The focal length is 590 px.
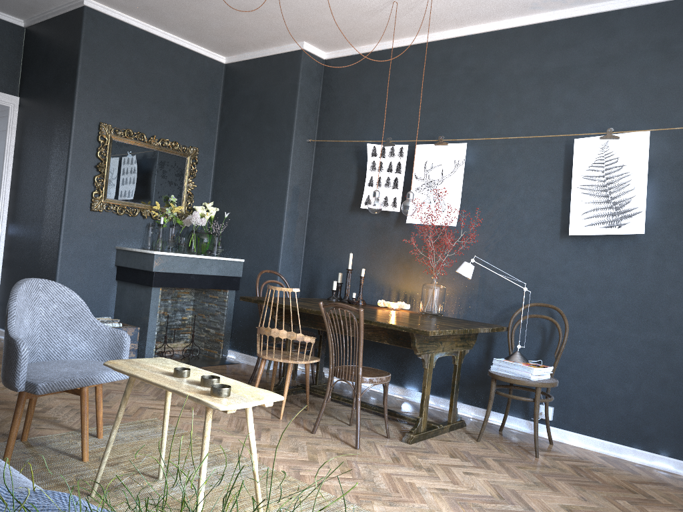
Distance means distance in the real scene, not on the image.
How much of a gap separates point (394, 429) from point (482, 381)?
0.92 metres

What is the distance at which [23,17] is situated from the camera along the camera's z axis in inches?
217

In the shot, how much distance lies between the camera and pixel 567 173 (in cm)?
413

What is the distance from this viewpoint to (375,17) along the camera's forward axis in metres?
4.67

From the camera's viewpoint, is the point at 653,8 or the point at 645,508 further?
the point at 653,8

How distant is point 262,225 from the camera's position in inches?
220

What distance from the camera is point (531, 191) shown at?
4.28 meters

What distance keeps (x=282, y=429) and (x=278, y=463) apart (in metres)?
0.60

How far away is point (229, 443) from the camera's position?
3237 mm

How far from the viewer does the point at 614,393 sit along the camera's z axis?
385cm

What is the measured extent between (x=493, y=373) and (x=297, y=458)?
1426 millimetres

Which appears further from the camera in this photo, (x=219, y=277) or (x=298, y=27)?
(x=219, y=277)

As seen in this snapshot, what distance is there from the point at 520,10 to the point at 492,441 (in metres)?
3.03

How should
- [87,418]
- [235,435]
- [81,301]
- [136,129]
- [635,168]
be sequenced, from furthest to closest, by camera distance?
1. [136,129]
2. [635,168]
3. [235,435]
4. [81,301]
5. [87,418]

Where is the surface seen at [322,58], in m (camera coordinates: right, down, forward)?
(-0.18, -1.96, 5.59)

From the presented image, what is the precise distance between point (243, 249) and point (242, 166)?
0.83m

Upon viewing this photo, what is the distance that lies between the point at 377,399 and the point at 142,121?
3277 millimetres

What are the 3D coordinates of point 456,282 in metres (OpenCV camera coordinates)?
(0.90, 0.13, 4.61)

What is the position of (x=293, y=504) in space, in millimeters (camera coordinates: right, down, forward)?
(-204, 1023, 2531)

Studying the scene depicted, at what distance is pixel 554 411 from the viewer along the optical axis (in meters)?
4.08

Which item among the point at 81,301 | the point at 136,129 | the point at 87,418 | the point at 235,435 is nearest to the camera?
the point at 87,418

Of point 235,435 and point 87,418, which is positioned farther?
point 235,435

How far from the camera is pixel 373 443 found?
11.5 ft
